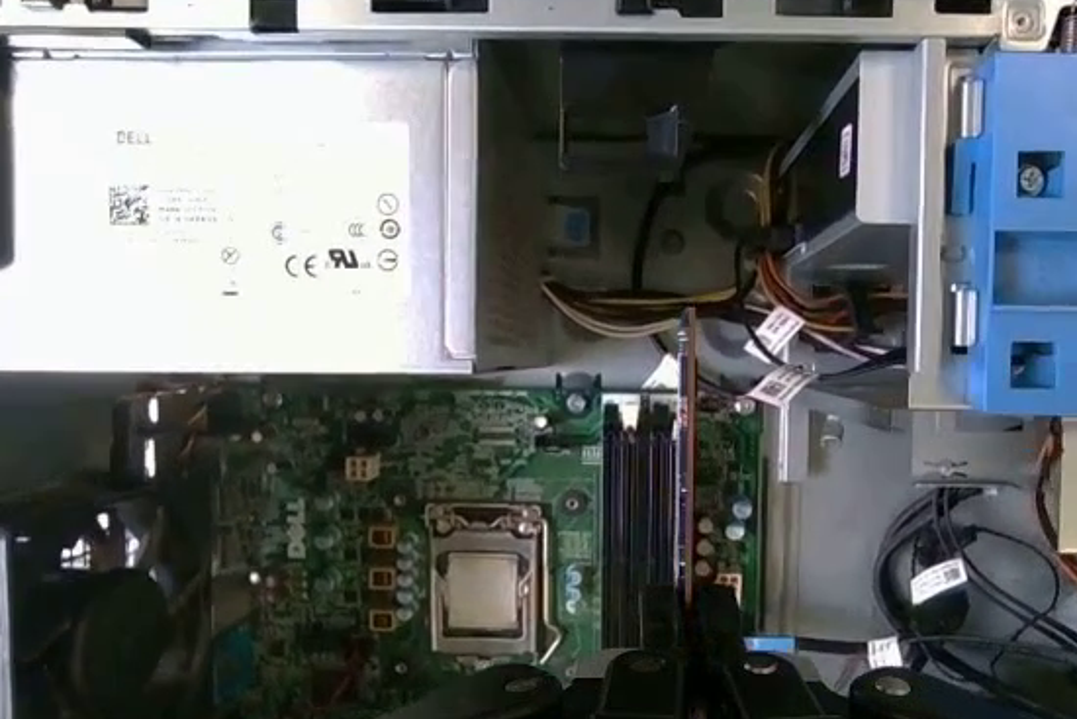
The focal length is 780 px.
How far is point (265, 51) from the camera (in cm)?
18.5
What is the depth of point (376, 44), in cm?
18.2
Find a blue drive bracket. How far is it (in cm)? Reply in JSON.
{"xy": [1054, 208], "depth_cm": 17.4}
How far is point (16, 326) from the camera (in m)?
0.191
